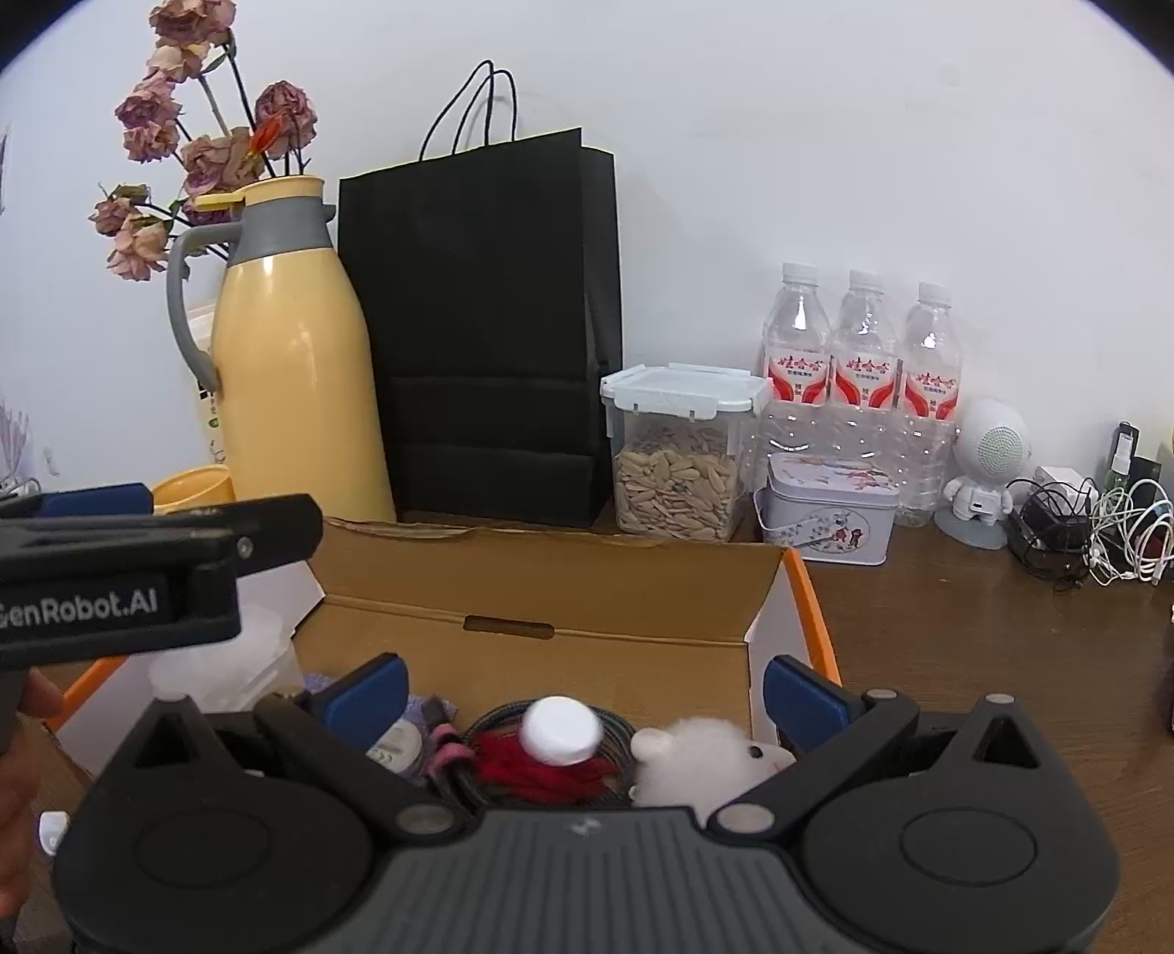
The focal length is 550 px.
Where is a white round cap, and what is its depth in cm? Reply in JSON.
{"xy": [562, 731], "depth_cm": 20.3}
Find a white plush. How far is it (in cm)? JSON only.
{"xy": [698, 749], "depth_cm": 18.7}
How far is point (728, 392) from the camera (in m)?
0.385
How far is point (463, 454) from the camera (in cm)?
47.5
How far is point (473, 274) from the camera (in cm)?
40.5
